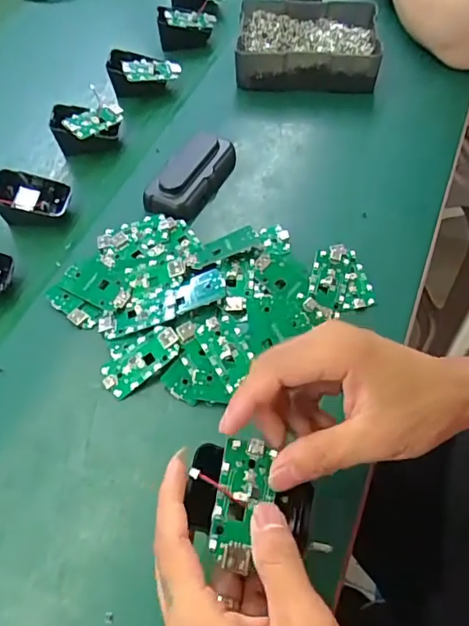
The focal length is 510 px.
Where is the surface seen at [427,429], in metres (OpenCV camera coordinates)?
(0.100, 0.060, 0.265)

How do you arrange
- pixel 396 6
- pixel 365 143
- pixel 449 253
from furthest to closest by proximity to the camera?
pixel 449 253
pixel 396 6
pixel 365 143

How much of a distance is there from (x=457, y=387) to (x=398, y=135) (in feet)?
1.126

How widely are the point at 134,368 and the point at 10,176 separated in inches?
9.18

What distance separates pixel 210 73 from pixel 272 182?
21.3 cm

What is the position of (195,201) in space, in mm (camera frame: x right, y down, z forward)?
(-37, -105, 474)

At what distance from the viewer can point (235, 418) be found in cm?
26.5

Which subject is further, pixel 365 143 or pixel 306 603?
pixel 365 143

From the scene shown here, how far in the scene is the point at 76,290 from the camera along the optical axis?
427 millimetres

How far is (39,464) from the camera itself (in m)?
0.360

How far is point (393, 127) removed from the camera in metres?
0.533

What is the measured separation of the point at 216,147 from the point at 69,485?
0.332 metres

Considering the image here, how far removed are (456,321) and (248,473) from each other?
85.4cm

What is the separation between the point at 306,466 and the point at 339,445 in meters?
0.021

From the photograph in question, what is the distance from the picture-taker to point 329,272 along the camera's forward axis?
1.391ft

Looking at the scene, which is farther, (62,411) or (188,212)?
(188,212)

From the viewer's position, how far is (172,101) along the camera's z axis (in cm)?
59.4

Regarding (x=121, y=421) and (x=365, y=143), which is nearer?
(x=121, y=421)

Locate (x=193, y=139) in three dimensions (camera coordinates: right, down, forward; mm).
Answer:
(-43, -181, 522)

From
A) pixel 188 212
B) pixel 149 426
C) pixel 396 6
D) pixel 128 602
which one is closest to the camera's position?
pixel 128 602

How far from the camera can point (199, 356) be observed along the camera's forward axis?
385 millimetres

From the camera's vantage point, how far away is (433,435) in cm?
26.6

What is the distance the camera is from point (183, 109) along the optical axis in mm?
574
